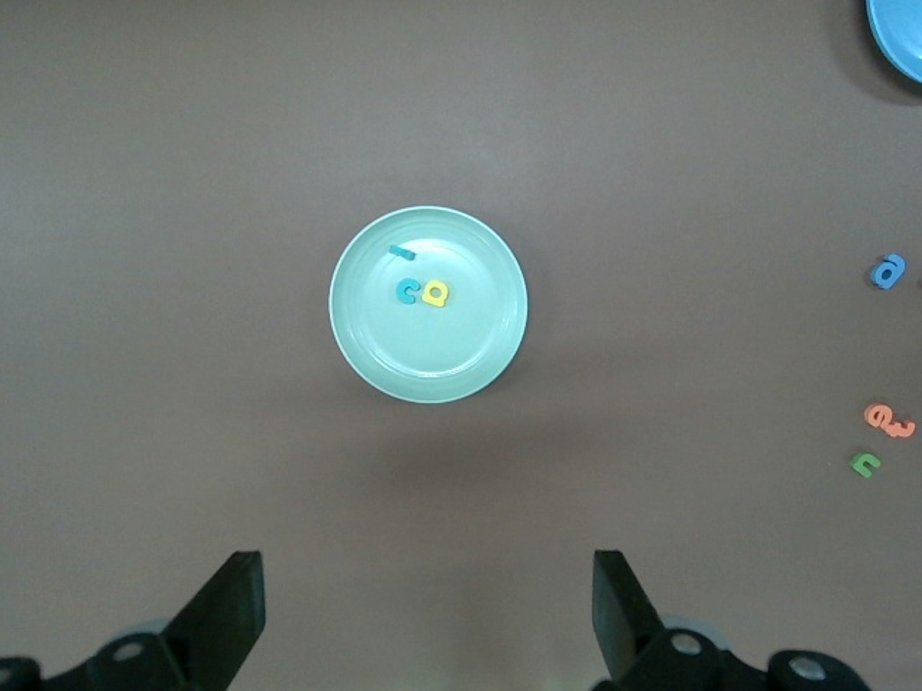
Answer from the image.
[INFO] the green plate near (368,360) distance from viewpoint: 0.575 m
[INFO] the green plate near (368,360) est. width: 0.198 m
